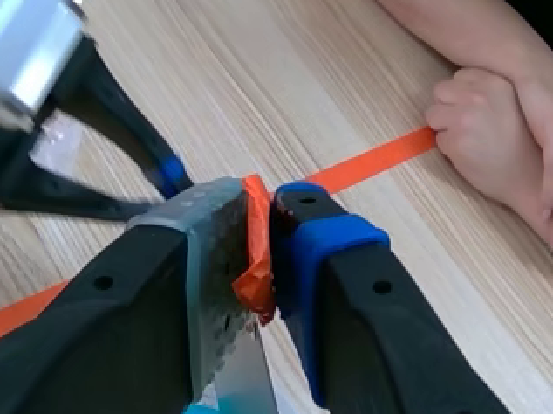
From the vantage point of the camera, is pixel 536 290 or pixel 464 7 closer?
pixel 536 290

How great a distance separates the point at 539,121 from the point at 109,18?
33.2cm

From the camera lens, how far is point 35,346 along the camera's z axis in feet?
0.250

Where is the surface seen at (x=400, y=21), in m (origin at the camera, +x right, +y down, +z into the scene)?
(0.111, -0.165, 0.600)

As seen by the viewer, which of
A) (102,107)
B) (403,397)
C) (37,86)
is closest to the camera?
(403,397)

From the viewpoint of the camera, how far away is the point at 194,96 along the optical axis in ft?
1.656

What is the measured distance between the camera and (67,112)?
0.932 feet

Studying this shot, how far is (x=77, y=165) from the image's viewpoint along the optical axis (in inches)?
17.77

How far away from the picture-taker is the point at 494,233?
518 millimetres

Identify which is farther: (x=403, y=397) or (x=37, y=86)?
(x=37, y=86)

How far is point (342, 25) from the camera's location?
0.589m

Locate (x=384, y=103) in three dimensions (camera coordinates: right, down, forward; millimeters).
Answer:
(89, -84, 555)

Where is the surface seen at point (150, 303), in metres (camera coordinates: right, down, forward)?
(-0.017, 0.013, 0.093)

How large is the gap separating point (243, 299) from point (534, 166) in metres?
0.433

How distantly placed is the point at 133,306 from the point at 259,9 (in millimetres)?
514

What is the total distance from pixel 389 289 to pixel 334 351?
0.048 ft

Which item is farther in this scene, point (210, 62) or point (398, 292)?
point (210, 62)

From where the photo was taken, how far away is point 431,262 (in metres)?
0.488

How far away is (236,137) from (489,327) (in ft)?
0.738

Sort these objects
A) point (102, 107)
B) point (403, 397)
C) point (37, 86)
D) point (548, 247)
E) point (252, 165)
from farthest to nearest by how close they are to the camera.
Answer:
1. point (548, 247)
2. point (252, 165)
3. point (102, 107)
4. point (37, 86)
5. point (403, 397)

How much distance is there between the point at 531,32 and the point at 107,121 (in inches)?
15.25

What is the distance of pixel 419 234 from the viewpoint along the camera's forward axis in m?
0.498

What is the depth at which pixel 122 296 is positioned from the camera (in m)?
0.087
